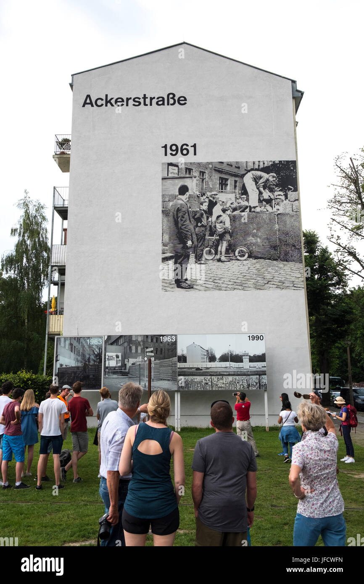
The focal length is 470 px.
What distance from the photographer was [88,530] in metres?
6.71

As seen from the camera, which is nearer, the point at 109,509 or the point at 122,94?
the point at 109,509

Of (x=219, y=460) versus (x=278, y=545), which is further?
(x=278, y=545)

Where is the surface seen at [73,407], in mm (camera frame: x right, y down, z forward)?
(-2429, 2599, 10461)

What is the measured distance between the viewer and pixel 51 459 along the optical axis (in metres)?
13.3

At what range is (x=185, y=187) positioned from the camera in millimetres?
26016

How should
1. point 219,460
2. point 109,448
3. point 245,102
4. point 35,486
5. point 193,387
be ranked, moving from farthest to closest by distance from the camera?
point 245,102, point 193,387, point 35,486, point 109,448, point 219,460

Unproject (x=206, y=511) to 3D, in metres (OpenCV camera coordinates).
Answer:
(0.21, 1.93, 4.11)

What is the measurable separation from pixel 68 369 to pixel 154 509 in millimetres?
20250

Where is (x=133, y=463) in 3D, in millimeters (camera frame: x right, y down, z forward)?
(-442, 1546, 4207)

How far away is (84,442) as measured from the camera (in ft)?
34.3

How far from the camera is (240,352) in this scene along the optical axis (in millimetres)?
22719

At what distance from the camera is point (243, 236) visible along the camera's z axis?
82.9 feet

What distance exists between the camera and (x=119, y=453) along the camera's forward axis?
4840 millimetres

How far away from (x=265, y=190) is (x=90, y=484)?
19690 mm

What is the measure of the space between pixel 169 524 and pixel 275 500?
5397 mm

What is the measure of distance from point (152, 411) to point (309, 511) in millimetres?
1697

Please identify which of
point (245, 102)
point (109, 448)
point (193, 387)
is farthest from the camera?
point (245, 102)

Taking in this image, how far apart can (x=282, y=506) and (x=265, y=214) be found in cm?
1920

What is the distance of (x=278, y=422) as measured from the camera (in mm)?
12125

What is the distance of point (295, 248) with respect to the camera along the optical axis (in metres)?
25.4
